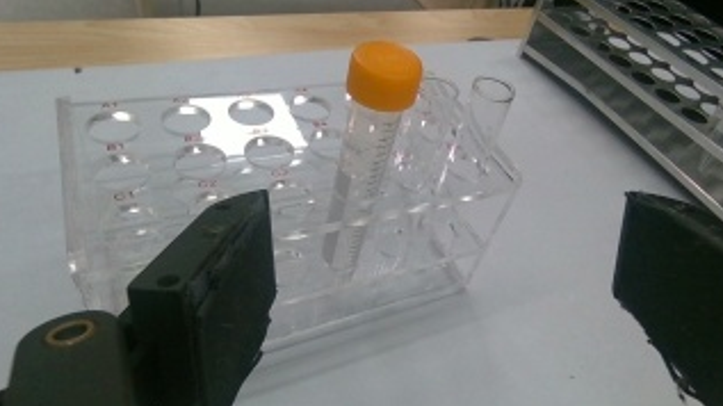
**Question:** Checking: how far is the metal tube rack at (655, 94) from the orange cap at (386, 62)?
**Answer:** It's about 27.9 cm.

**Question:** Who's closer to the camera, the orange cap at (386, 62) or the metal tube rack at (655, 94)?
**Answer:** The orange cap is closest.

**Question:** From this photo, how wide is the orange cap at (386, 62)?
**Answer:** About 2.0 cm, judging by the image.

